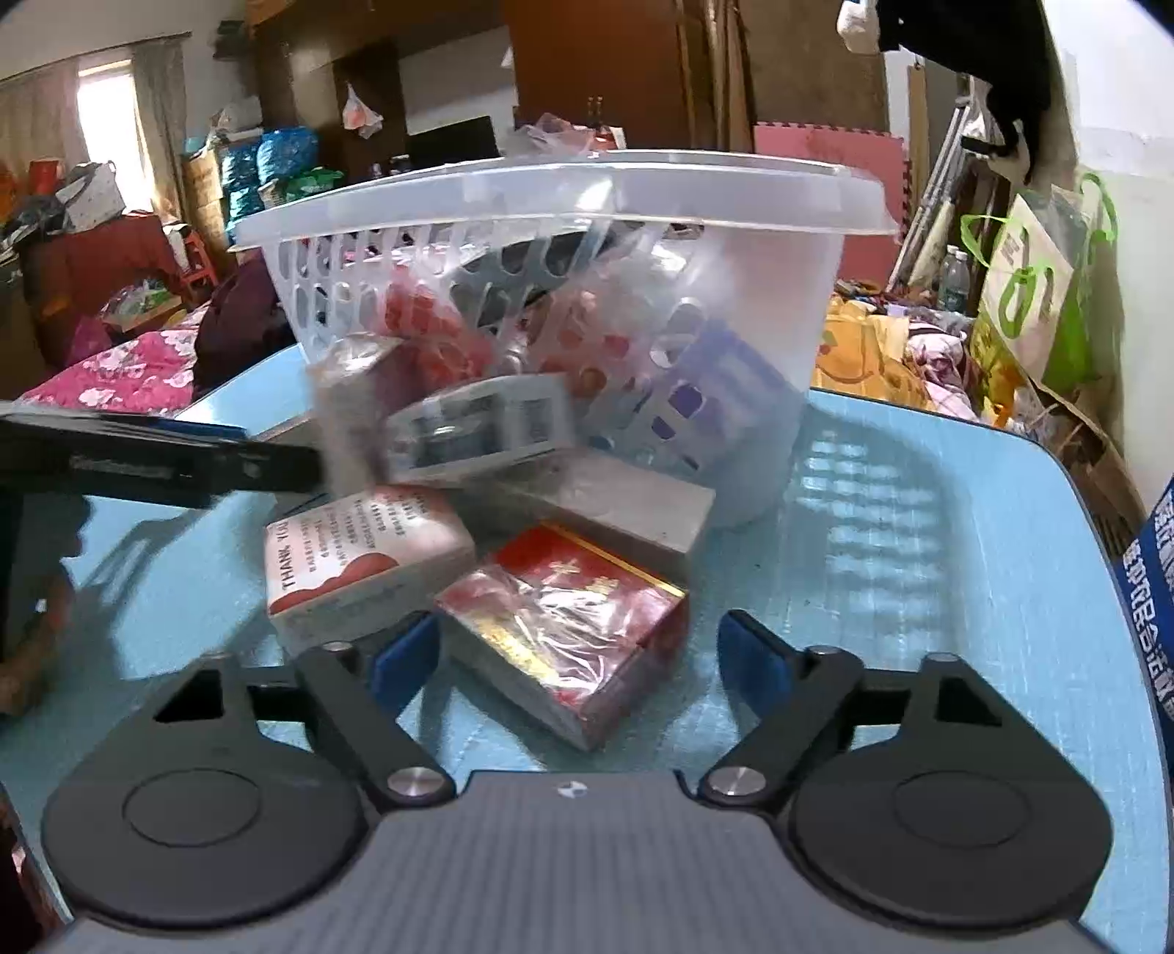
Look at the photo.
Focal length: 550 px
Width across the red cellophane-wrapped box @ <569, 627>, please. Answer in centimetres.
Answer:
Around 5.5 centimetres
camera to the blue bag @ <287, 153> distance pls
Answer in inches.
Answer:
Around 89.9 inches
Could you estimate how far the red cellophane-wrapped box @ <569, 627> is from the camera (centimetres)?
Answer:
Around 13.2 centimetres
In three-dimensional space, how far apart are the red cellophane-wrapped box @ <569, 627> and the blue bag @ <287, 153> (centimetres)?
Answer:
Around 330.5 centimetres
